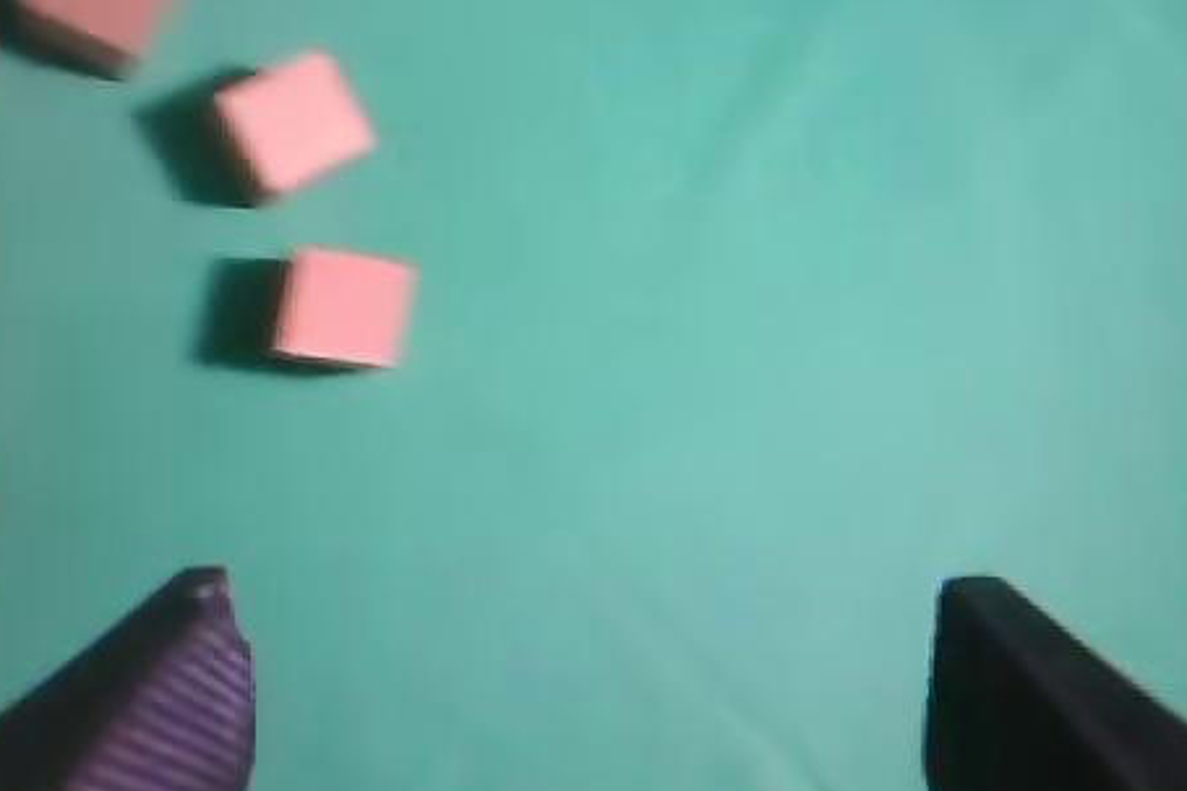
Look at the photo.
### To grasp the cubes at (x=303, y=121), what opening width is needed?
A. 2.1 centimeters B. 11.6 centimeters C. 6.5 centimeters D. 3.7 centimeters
D

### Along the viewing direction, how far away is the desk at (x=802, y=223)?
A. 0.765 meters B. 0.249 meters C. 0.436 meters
C

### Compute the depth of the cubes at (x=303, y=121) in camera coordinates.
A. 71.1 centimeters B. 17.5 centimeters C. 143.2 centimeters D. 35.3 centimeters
D

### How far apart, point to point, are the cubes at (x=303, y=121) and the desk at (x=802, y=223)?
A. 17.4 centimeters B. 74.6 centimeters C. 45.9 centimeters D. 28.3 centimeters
A

